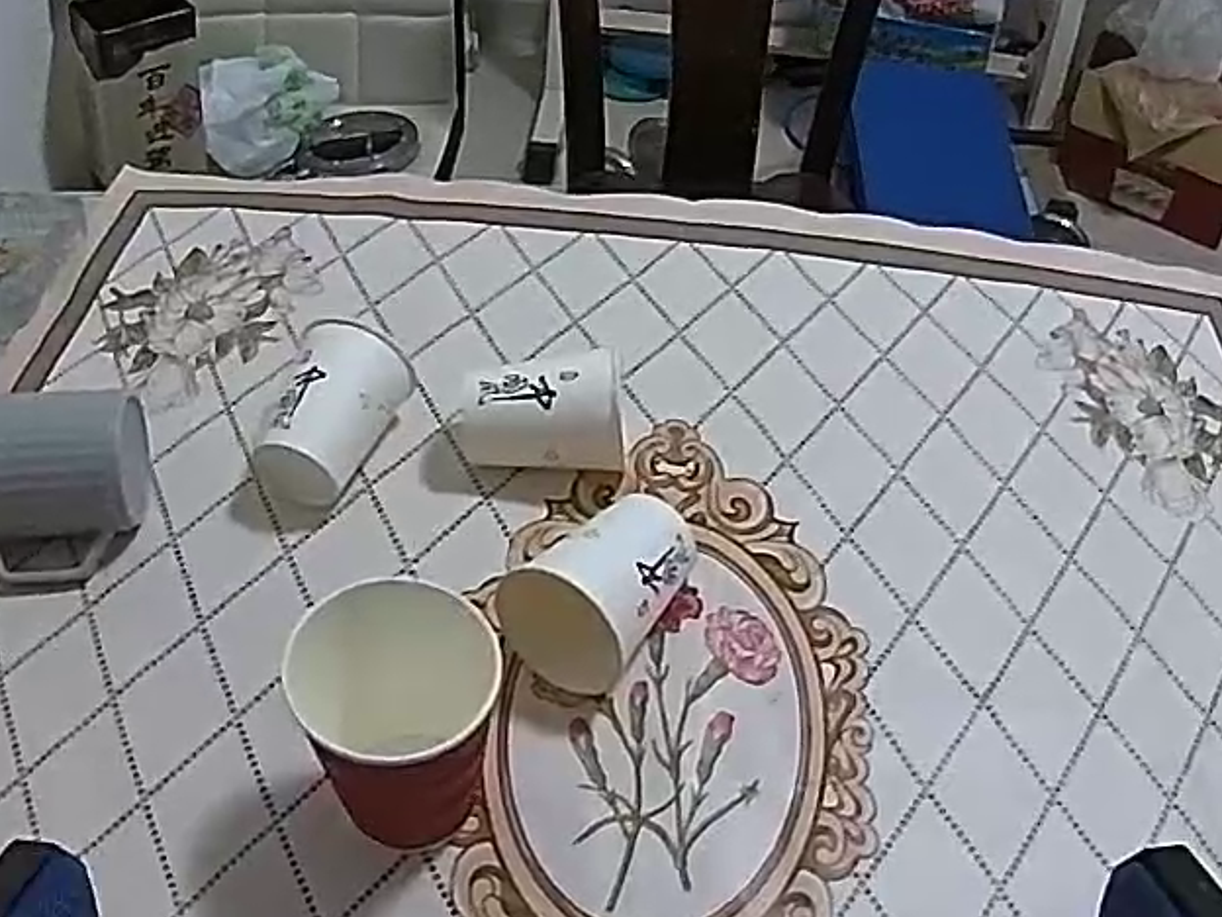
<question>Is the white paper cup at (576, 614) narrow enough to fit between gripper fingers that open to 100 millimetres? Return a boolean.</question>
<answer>True</answer>
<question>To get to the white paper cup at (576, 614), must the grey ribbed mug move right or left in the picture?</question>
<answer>right</answer>
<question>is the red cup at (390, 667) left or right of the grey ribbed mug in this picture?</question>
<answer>right</answer>
